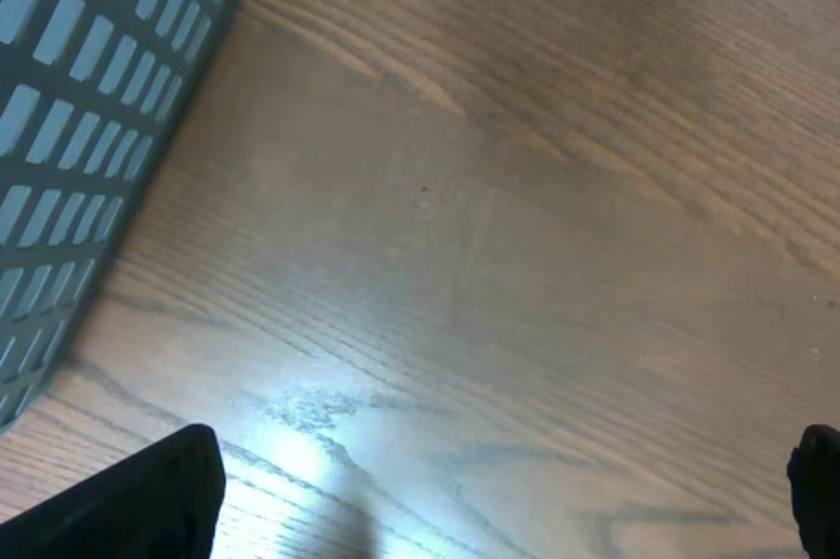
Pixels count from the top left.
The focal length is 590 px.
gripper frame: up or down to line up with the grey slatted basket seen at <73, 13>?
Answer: up
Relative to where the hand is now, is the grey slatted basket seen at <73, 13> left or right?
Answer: left
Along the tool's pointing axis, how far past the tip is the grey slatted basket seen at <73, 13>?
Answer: approx. 0.159 metres
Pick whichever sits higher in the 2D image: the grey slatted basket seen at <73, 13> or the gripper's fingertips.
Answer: the grey slatted basket seen at <73, 13>
